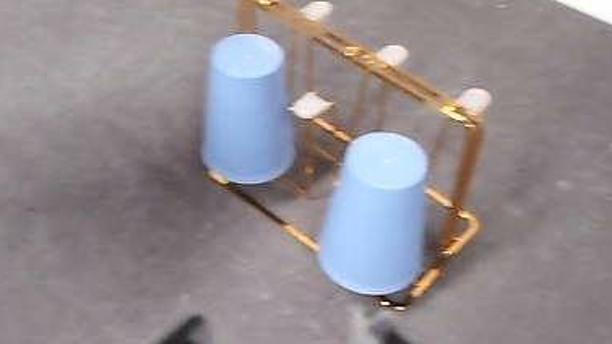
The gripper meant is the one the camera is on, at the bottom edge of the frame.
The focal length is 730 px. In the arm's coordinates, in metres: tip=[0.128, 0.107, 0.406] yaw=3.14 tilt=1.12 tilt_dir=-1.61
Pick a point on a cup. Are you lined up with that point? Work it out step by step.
Cup: at (372, 234)
Going straight down, the gripper lands: below the image
Error right in the image ~ 0.080 m
Error up in the image ~ 0.256 m
Image right, in the arm's axes = (cos(yaw), sin(yaw)) = (cos(3.14), sin(3.14)) = (-1.000, 0.002)
Image up, in the arm's axes = (-sin(yaw), cos(yaw)) = (-0.002, -1.000)
Move = error right * image right + error up * image up = 0.080 * (-1.000, 0.002) + 0.256 * (-0.002, -1.000) = (-0.081, -0.256) m
Goal = tip + move = (0.128, 0.107) + (-0.081, -0.256) = (0.047, -0.149) m
Distance to move = sqrt((-0.081)**2 + (-0.256)**2) = 0.269 m
Lined up (within 0.02 m)? 0.269 >= 0.02, so no
